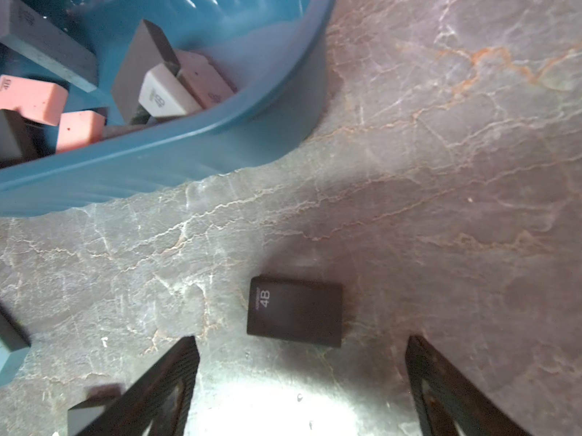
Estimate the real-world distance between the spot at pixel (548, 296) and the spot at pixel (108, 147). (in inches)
6.7 in
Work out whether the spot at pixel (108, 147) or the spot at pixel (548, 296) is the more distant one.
the spot at pixel (548, 296)
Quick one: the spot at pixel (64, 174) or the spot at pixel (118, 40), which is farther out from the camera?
the spot at pixel (118, 40)
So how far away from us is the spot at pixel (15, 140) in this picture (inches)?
6.2 in
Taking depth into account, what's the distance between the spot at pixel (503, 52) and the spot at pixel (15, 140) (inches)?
10.9 in
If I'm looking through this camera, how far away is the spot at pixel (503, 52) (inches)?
4.4 in
